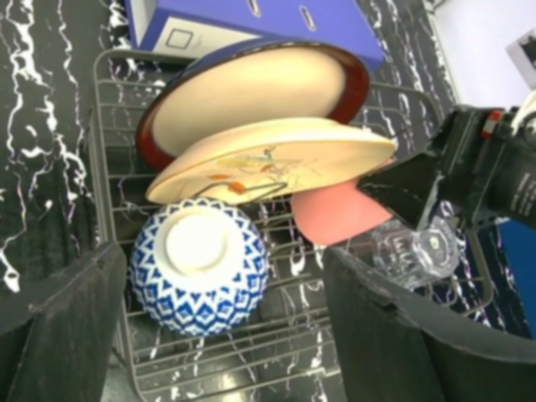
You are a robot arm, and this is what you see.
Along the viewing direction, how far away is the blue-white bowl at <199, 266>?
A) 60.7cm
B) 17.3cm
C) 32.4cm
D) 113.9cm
C
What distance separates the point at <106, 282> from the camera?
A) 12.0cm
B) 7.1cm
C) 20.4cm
A
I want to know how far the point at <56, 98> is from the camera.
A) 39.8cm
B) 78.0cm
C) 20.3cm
A
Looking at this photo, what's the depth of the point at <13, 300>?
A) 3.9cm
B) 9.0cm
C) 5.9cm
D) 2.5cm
B
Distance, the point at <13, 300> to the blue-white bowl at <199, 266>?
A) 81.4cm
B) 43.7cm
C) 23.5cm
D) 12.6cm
C
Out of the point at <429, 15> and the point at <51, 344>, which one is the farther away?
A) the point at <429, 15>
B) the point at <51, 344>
A
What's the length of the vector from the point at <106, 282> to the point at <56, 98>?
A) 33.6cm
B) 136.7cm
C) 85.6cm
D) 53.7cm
A
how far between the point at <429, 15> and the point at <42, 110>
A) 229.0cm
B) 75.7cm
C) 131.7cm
B
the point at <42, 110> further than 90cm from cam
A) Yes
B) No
B
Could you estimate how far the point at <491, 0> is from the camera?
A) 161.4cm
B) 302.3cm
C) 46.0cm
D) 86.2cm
D
